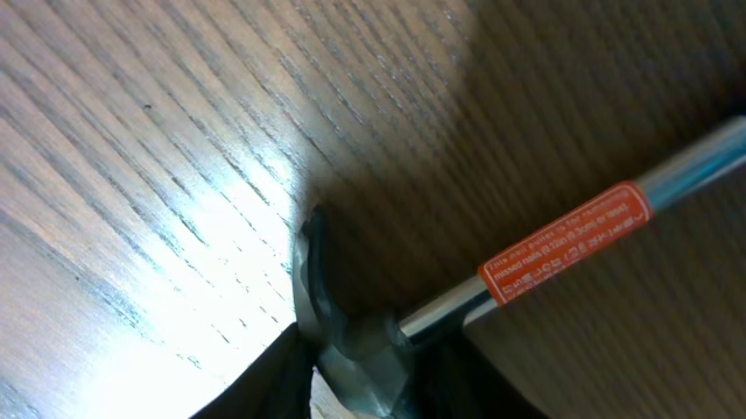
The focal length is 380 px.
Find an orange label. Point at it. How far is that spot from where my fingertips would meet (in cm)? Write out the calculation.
Where the fingertips would meet: at (372, 343), depth ≈ 9.5 cm
Orange label: at (614, 213), depth ≈ 7.7 cm
Ahead = object depth - fingertip depth = 7.7 - 9.5 = -1.8 cm
Right of the fingertips ≈ 5.0 cm
Down from the fingertips ≈ -3.3 cm
Total distance = sqrt(ahead^2 + right^2 + down^2) = sqrt((-1.8)^2 + 5.0^2 + (-3.3)^2) = 6.3 cm
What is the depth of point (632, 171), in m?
0.085
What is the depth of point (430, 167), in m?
0.085
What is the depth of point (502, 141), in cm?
8.3
